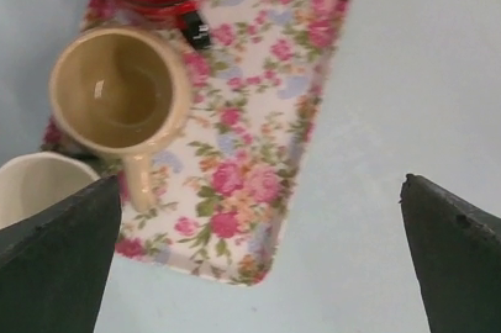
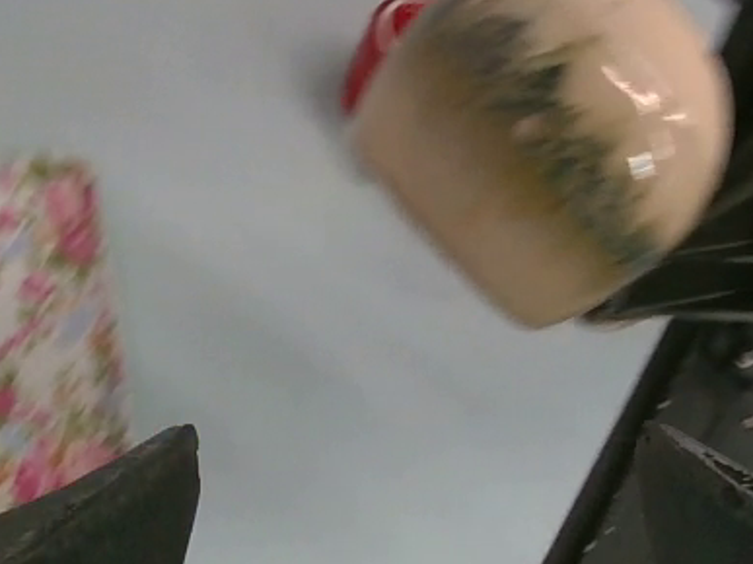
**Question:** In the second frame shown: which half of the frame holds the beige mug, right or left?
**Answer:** right

